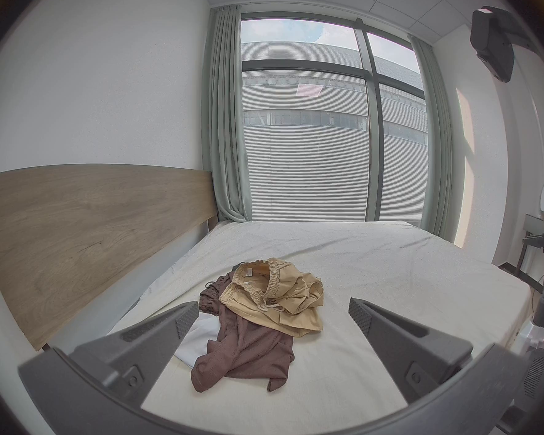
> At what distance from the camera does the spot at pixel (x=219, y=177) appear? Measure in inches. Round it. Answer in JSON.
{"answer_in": 52}
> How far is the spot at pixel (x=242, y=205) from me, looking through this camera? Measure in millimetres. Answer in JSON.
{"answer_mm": 1448}
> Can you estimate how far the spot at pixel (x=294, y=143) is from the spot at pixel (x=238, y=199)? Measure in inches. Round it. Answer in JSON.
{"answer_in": 30}
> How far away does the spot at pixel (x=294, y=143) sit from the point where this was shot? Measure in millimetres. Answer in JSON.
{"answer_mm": 1465}
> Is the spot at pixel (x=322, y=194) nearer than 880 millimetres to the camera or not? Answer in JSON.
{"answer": false}
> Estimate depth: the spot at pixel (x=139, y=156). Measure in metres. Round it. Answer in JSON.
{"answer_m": 0.56}
